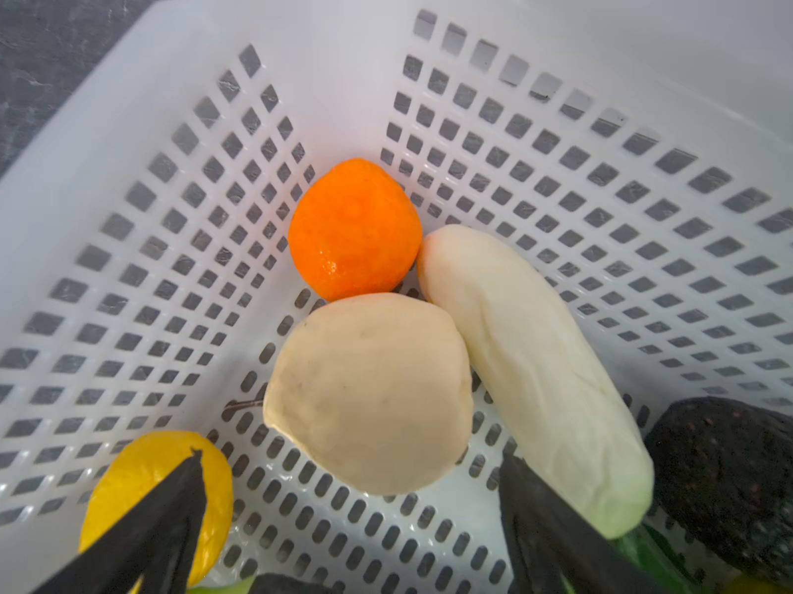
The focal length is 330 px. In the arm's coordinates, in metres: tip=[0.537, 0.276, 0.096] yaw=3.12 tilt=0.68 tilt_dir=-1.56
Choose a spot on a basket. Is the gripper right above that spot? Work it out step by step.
Basket: at (39, 170)
Where the gripper would land: (347, 464)
Error right in the picture ≈ -0.075 m
Error up in the picture ≈ 0.073 m
Picture right, in the arm's axes = (cos(yaw), sin(yaw)) = (cos(3.12), sin(3.12)) = (-1.000, 0.022)
Picture up, in the arm's axes = (-sin(yaw), cos(yaw)) = (-0.022, -1.000)
Move = error right × picture right + error up × picture up = -0.075 × (-1.000, 0.022) + 0.073 × (-0.022, -1.000) = (0.073, -0.075) m
New position = tip + move = (0.537, 0.276) + (0.073, -0.075) = (0.610, 0.201) m
Length of the move = √(0.073² + (-0.075)²) = 0.105 m
Lined up (within 0.02 m)? 0.105 ≥ 0.02, so no
